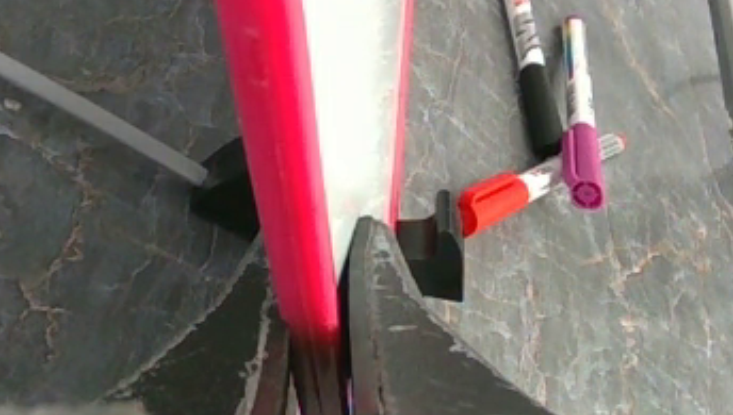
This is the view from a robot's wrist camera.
From the camera, how far is the spot at pixel 450,52 (centimeters)? Number only.
34.2
In this picture, how far from the camera is the spot at pixel 141,220 (centimeters)? Number only.
20.4
Depth to the spot at pixel 292,24, please. Give it in centimeters. Number only.
7.9
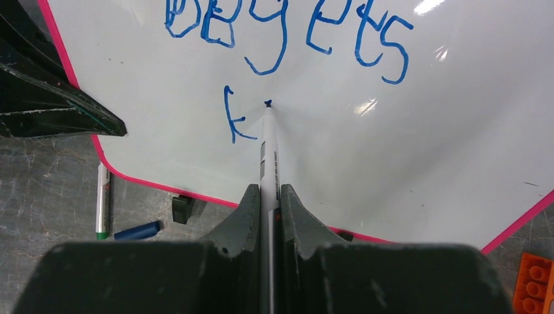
From the camera, how far is the spot at pixel 130,62 (centimeters)? Number only.
18.3
In this picture, how far from the camera is the spot at pixel 393,13 (centimeters)? Number only.
13.4
Depth to the spot at pixel 491,237, please. Give it in centimeters. Number only.
22.4
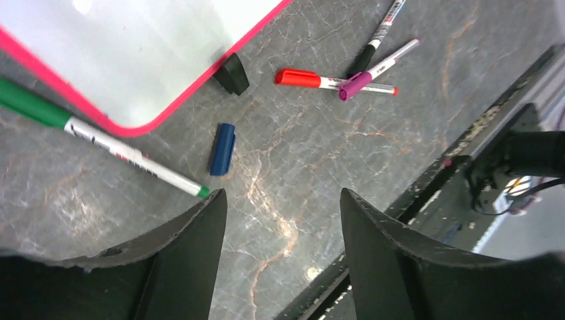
From the camera, how far is the spot at pixel 342,16 (centimeters)? Number only.
28.1
In this picture, how far from the camera is the spot at pixel 184,17 (centimeters)? Number only.
16.6
Depth to the spot at pixel 395,93, please. Give it in centimeters. Number only.
30.7
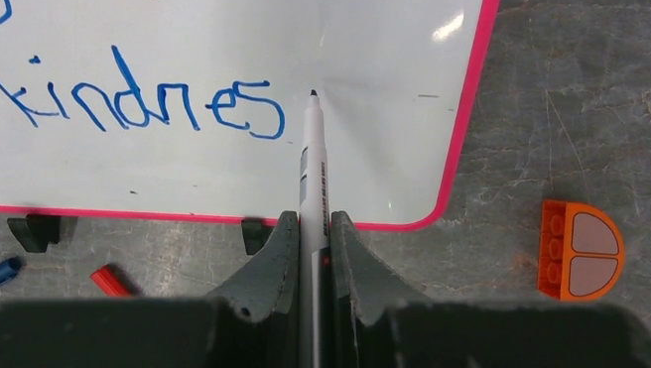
From the camera, how far is the spot at pixel 542,75 (centimeters)? Number only.
29.6
In this picture, how far from the camera is the spot at pixel 434,49 (centimeters)? Number only.
17.9
Depth to the spot at pixel 336,10, please. Give it in centimeters. Number only.
16.9
